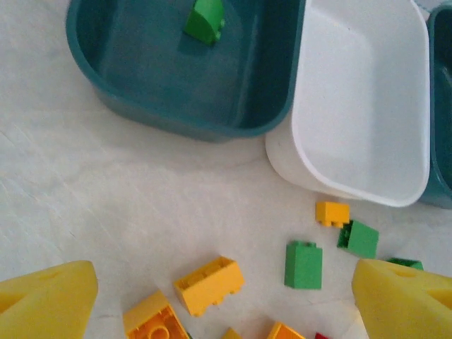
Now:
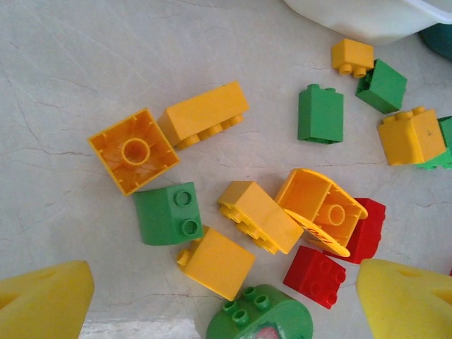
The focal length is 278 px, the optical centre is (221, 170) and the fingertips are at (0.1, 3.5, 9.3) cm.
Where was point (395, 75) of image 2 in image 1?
[369, 232]
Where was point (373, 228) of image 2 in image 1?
out of view
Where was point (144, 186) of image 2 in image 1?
out of view
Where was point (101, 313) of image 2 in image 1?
out of view
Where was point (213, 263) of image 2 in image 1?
out of view
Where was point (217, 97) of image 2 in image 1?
[221, 278]
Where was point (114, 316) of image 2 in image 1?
out of view
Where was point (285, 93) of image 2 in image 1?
[275, 246]
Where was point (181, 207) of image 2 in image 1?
out of view
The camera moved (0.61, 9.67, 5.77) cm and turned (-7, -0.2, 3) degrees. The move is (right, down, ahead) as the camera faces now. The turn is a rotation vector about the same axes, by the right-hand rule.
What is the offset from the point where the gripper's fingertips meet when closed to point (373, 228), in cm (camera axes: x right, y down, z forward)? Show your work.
Same point in image 1: out of view, so can't triangulate
Estimated depth: about 19.7 cm
Right of the camera = (x - centre x) * depth / focal length = (373 - 221) * 19.7 / 278 = 10.8 cm
Down from the camera = (y - centre y) * depth / focal length = (228 - 170) * 19.7 / 278 = 4.1 cm
Offset = (right, down, depth) - fingertips = (10.8, 4.1, 19.7) - (0.1, 3.5, 9.3) = (10.7, 0.6, 10.4) cm
Would the fingertips close on that exact spot? no
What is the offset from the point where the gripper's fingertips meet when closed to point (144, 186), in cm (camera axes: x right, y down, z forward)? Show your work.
Same point in image 1: out of view, so can't triangulate
Estimated depth: about 17.2 cm
Right of the camera = (x - centre x) * depth / focal length = (144 - 221) * 17.2 / 278 = -4.8 cm
Down from the camera = (y - centre y) * depth / focal length = (186 - 170) * 17.2 / 278 = 1.0 cm
Offset = (right, down, depth) - fingertips = (-4.8, 1.0, 17.2) - (0.1, 3.5, 9.3) = (-4.9, -2.5, 7.9) cm
Would the fingertips close on that exact spot? no
